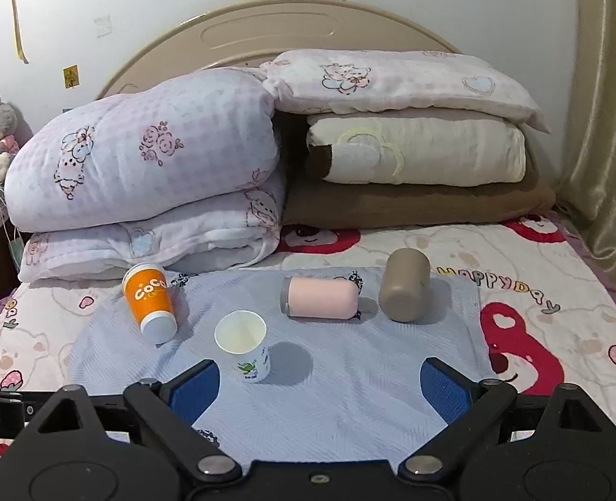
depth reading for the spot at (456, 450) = 5.6 centimeters
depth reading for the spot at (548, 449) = 5.0 centimeters
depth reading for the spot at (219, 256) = 68.2 centimeters
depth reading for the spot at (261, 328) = 43.7 centimeters
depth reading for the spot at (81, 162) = 56.6 centimeters
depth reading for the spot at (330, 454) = 36.0 centimeters
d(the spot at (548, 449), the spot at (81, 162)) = 74.5 centimeters
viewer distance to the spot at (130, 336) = 54.1 centimeters
